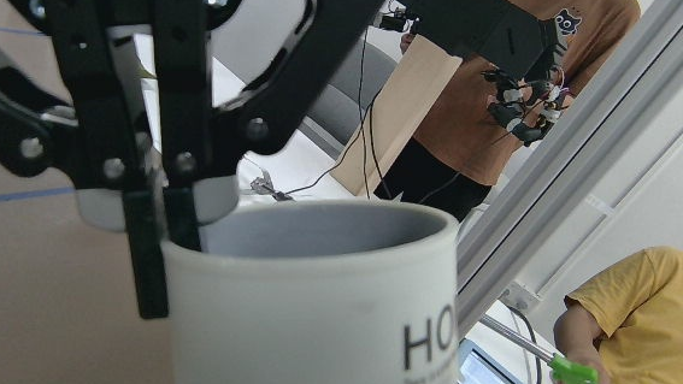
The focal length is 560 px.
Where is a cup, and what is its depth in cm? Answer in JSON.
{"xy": [312, 311], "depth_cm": 14.1}
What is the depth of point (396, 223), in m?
0.21
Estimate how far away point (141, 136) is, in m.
0.17
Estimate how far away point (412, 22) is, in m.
1.27
